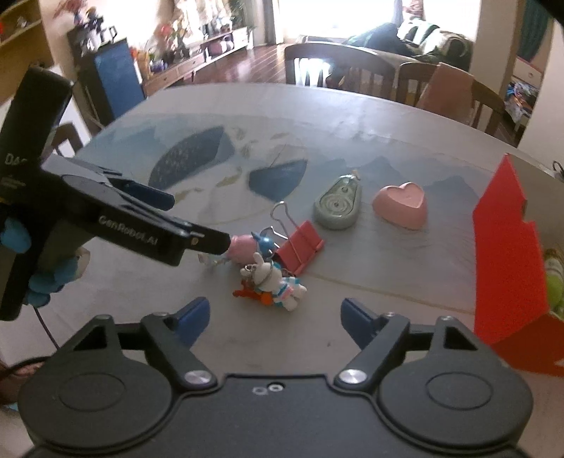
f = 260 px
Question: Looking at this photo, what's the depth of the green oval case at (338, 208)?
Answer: Approximately 28.4 centimeters.

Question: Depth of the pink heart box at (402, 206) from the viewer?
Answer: It's roughly 27.2 centimeters from the lens.

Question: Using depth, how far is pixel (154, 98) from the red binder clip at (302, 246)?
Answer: Looks like 64.5 centimeters.

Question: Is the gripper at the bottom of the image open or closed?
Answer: The gripper is open, with a clear gap between its two jaws.

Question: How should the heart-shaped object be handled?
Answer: It should be grasped gently by its opposite sides and kept level while it is lifted.

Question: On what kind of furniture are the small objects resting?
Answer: A large grey table

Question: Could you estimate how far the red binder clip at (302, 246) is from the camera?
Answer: The red binder clip at (302, 246) sits about 25.5 centimeters away.

